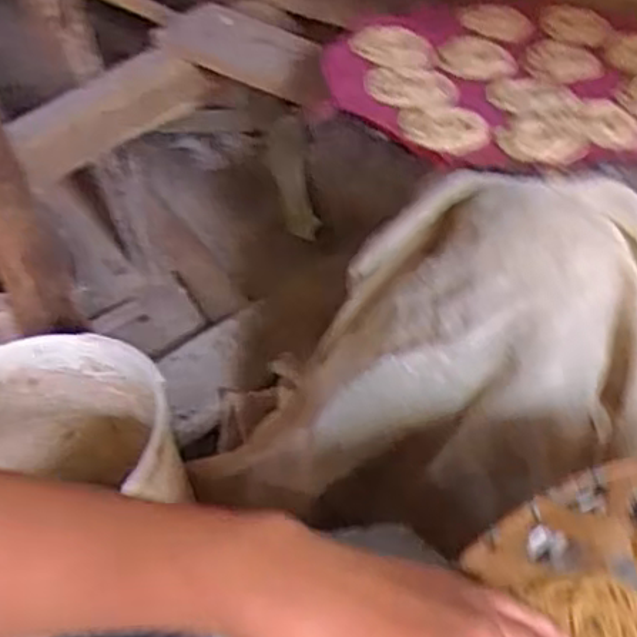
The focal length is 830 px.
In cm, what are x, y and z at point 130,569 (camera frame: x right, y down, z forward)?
(-7.4, 10.5, 36.5)

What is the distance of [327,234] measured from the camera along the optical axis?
128.2 centimetres

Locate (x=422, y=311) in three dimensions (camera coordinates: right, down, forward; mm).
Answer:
(88, -5, 678)

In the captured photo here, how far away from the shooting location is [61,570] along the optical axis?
1.215 ft

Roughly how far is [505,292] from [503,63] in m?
0.288

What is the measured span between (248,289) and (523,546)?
853 millimetres

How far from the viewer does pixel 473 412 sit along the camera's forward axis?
2.222ft

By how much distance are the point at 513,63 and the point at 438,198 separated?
19.7cm

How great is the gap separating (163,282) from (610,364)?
29.10 inches

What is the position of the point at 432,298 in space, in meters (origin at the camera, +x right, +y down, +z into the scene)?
(0.095, -0.016, 0.672)

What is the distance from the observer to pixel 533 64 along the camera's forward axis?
791 mm

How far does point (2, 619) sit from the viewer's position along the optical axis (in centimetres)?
37.1

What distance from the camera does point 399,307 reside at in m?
0.705

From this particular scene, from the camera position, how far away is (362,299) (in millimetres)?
797

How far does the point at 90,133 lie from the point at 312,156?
2.195 ft

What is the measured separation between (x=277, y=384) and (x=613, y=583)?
631 mm

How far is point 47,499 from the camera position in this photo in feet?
1.289

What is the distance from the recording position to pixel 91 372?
0.828 m
